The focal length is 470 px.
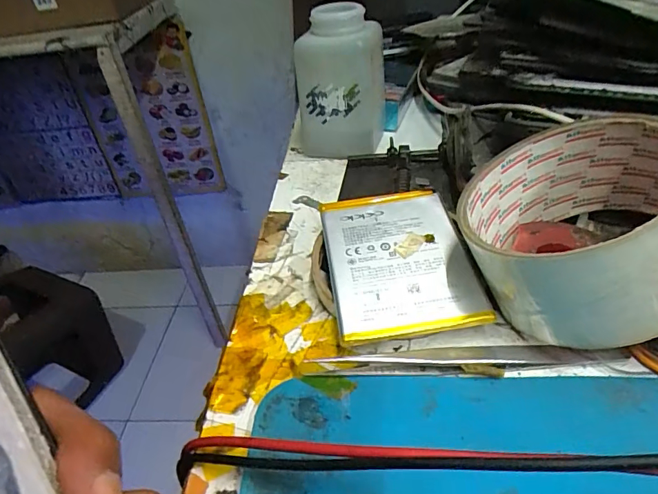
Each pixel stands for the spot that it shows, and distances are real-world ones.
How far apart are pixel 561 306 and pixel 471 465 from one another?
6.8 cm

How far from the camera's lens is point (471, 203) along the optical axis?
200mm

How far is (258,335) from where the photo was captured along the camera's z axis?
0.692ft

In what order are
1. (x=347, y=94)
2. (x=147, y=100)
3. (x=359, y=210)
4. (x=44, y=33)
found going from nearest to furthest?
(x=359, y=210) → (x=347, y=94) → (x=44, y=33) → (x=147, y=100)

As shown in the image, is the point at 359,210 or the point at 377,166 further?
the point at 377,166

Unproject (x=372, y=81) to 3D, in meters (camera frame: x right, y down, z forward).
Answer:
(0.027, -0.104, 0.294)

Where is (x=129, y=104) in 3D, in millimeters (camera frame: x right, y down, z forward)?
(-406, -289, 945)

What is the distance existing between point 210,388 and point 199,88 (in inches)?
55.37

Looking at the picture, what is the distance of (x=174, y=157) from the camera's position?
151.8 cm

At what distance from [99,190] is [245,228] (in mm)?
514

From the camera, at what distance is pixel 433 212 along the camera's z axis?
0.233 meters

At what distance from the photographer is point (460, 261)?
0.208 meters

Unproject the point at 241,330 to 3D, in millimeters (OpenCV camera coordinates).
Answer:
(-40, 39, 214)

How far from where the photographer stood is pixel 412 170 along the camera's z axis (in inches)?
11.70

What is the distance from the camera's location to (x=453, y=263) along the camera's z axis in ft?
0.680

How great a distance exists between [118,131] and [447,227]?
4.795 ft

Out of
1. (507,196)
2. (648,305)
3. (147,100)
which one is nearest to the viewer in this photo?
(648,305)

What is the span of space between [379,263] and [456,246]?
0.036 meters

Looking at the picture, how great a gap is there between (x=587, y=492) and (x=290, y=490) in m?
0.094

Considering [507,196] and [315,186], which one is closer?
[507,196]

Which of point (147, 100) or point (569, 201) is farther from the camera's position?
point (147, 100)

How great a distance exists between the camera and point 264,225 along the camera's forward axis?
0.283m

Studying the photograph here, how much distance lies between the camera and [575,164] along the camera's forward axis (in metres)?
0.207
